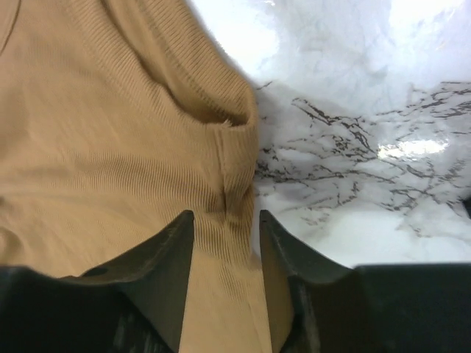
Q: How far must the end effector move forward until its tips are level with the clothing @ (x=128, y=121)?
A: 0.05 metres.
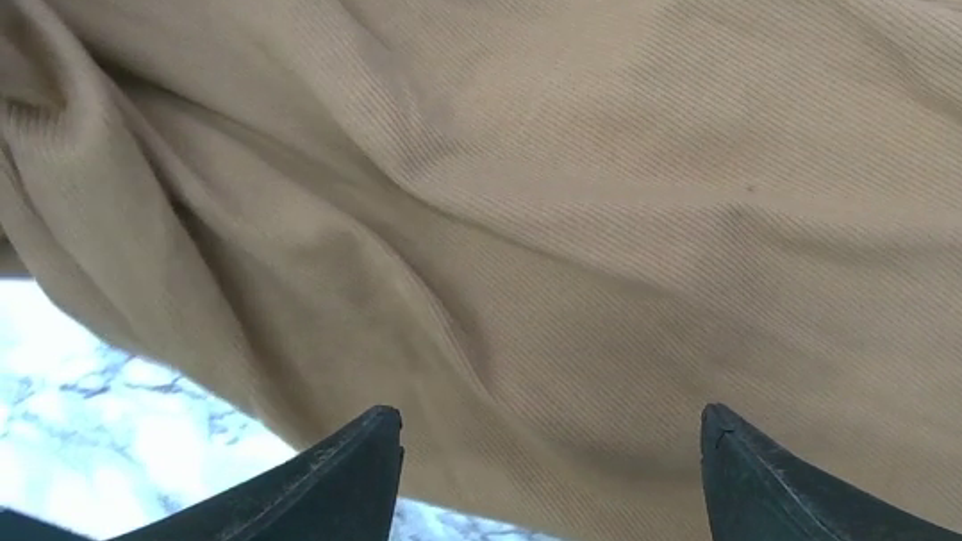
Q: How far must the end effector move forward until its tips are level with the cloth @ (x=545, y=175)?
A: 0.09 metres.
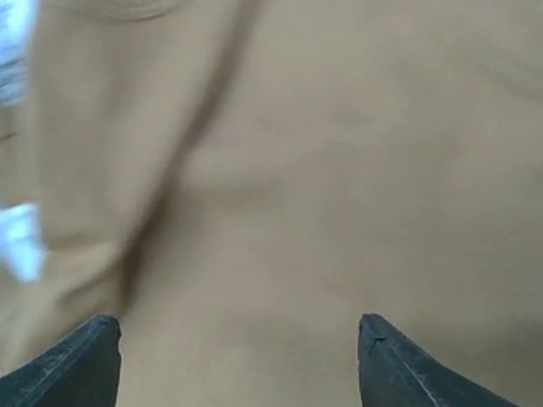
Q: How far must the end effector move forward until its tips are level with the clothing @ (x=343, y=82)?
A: 0.10 metres.
